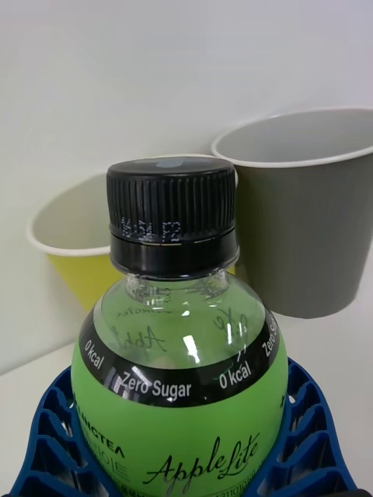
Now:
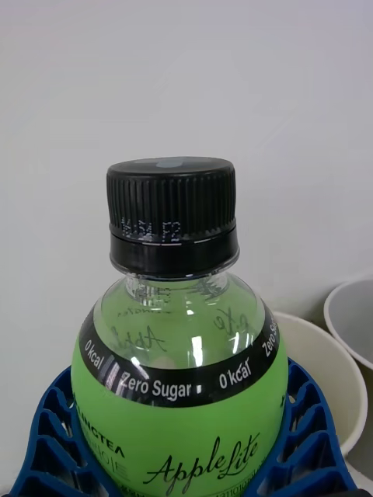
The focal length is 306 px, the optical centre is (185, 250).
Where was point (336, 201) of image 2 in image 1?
[202, 17]
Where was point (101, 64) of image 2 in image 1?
out of view
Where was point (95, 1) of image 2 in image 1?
out of view
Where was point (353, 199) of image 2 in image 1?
[221, 15]
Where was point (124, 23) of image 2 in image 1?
out of view
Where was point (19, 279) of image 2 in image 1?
out of view
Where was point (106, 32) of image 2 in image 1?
out of view
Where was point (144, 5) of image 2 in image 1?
out of view
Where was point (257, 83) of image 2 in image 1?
out of view
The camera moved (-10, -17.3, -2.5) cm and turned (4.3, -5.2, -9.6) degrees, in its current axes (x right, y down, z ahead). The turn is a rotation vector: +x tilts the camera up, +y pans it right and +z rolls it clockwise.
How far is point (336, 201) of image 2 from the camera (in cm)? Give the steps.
Same point in image 1: (202, 17)
Lens distortion: small
Without the rotation = (202, 17) rotated by (-4.3, 5.2, 9.6) degrees = (264, 56)
Disparity in y = 56 - 201 = -145 px
Pixels from centre = 56 - 250 = -194 px
Depth = (focal length * move down - pixels from centre * move ahead) / disparity = (306 * (-17.3) - (-194) * (-2.5)) / (-145) = (-5293.8 - 485) / (-145) = -5778.8 / (-145) = 39.9 cm
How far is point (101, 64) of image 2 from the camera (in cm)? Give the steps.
Same point in image 1: out of view, so can't triangulate
Depth ≈ 26.8 cm
